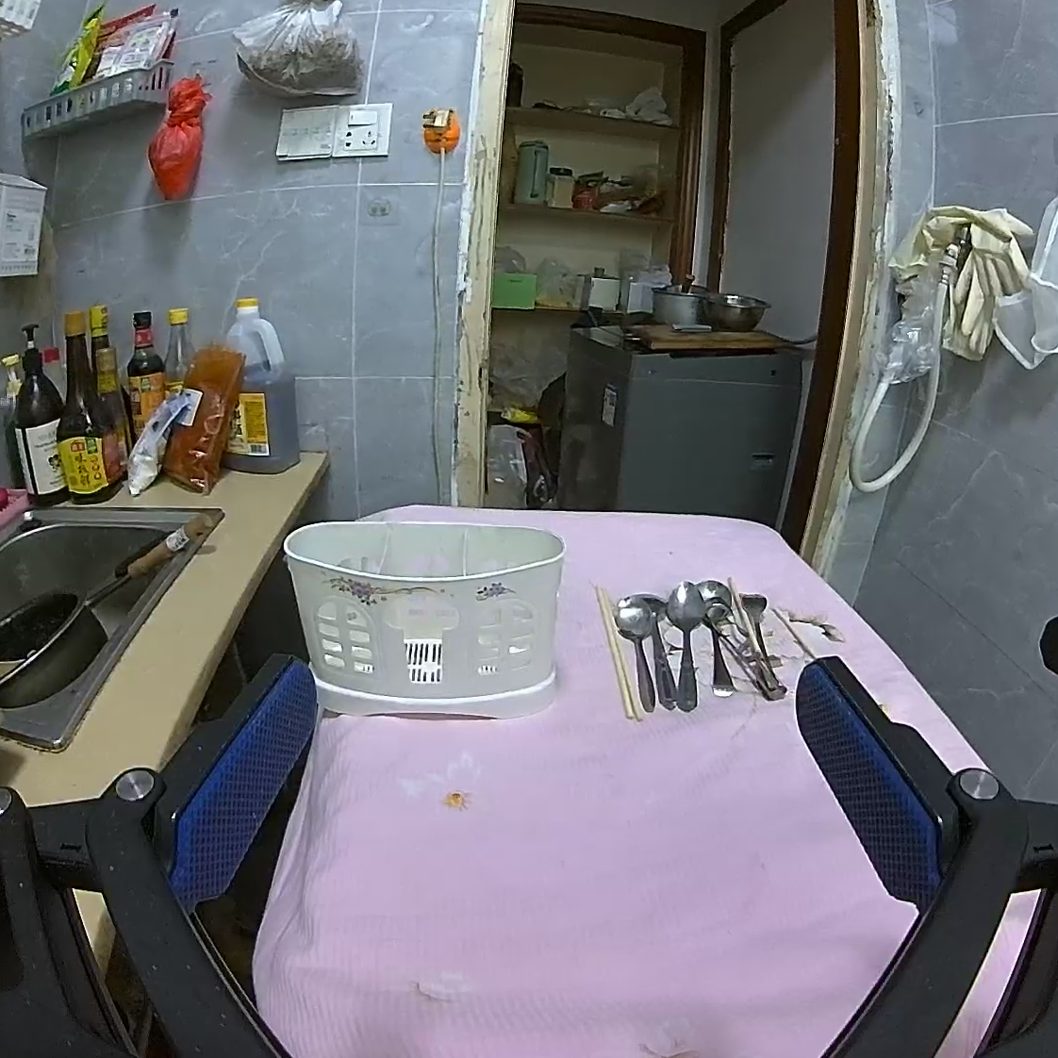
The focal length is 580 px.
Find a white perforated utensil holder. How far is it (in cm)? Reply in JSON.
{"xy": [421, 616], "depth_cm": 35.2}
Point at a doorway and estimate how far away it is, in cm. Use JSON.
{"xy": [715, 207], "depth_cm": 184.7}
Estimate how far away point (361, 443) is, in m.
0.876
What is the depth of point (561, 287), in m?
2.067
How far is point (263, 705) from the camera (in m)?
0.087
